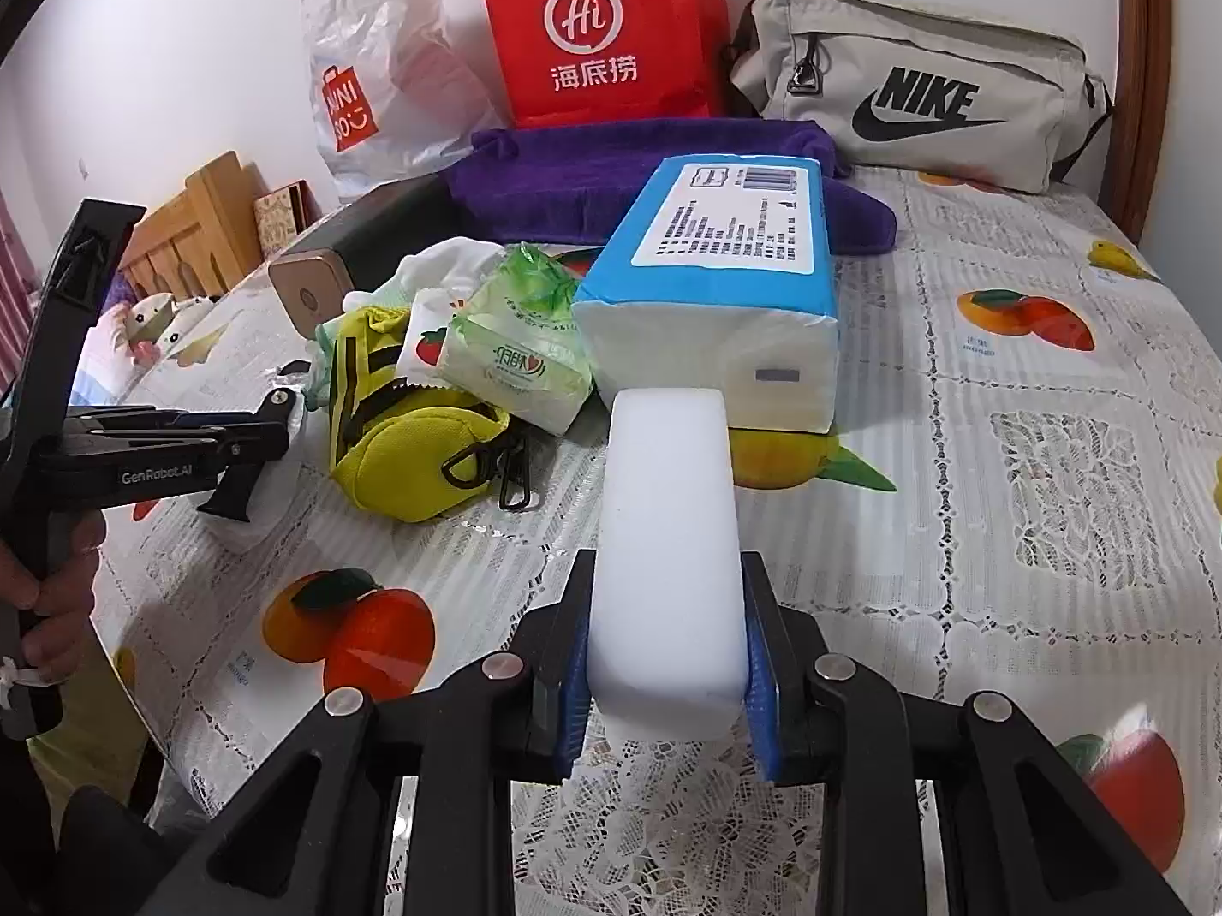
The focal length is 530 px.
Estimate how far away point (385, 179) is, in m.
0.504
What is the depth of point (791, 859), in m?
0.091
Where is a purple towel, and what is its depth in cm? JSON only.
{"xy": [540, 207], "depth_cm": 32.0}
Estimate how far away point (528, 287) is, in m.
0.203
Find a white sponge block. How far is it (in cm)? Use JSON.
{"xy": [669, 640], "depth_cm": 8.5}
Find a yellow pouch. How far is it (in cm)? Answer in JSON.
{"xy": [393, 431], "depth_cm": 15.8}
